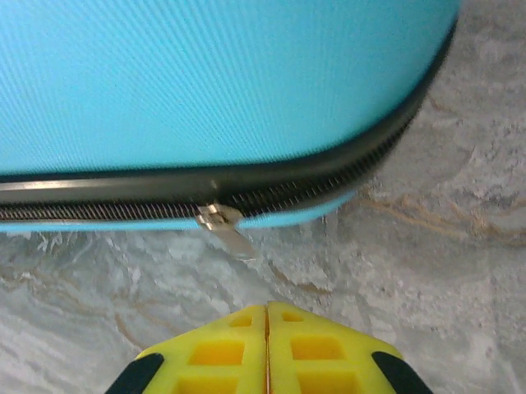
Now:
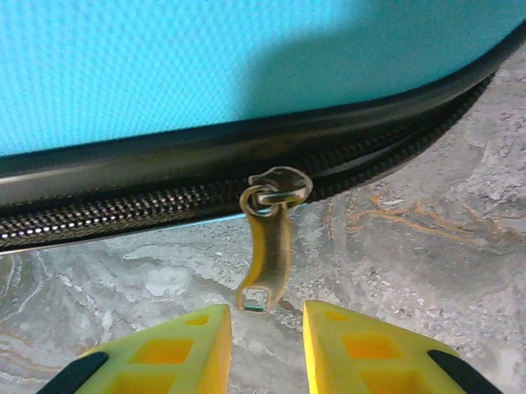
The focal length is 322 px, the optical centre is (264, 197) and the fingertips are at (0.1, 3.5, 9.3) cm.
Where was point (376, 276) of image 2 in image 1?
[362, 257]
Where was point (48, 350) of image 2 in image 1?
[90, 294]
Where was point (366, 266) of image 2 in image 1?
[353, 248]
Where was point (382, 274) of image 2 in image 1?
[367, 256]
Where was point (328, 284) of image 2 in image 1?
[318, 261]
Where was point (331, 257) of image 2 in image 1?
[323, 238]
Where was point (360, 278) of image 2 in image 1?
[347, 258]
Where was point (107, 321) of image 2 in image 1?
[136, 276]
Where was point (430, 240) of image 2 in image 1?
[413, 229]
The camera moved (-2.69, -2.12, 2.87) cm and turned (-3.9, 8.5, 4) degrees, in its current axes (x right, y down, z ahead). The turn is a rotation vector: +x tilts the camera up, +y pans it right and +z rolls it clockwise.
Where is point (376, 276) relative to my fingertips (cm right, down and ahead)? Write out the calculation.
Same point in image 1: (362, 257)
Lens distortion: small
Without the rotation = (362, 257) rotated by (3.9, -8.5, -4) degrees = (314, 228)
Parallax in x = 314 - 376 = -62 px
Pixels from centre = 314 - 264 = 50 px
Depth = (focal length * move right - pixels from centre * move ahead) / parallax = (322 * (-2.69) - 50 * 2.87) / (-62) = (-866.18 - 143.5) / (-62) = -1009.68 / (-62) = 16.3 cm
Right of the camera = (x - centre x) * depth / focal length = (376 - 264) * 16.3 / 322 = 5.7 cm
Down from the camera = (y - centre y) * depth / focal length = (276 - 197) * 16.3 / 322 = 4.0 cm
Offset = (right, down, depth) - fingertips = (5.7, 4.0, 16.3) - (0.1, 3.5, 9.3) = (5.6, 0.5, 7.0) cm
If I closed now, would that point be between the fingertips? no
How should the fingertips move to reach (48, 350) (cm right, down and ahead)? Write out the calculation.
Same point in image 1: (90, 294)
Lens distortion: small
Without the rotation = (90, 294) rotated by (3.9, -8.5, -4) degrees = (34, 293)
Parallax in y = 293 - 350 = -57 px
Pixels from centre = 293 - 197 = 96 px
Depth = (focal length * move down - pixels from centre * move ahead) / parallax = (322 * (-2.12) - 96 * 2.87) / (-57) = (-682.64 - 275.52) / (-57) = -958.16 / (-57) = 16.8 cm
Right of the camera ~ -11.4 cm
Down from the camera ~ 8.1 cm
Offset = (right, down, depth) - fingertips = (-11.4, 8.1, 16.8) - (0.1, 3.5, 9.3) = (-11.5, 4.6, 7.5) cm
If I closed now, would that point be between the fingertips? no
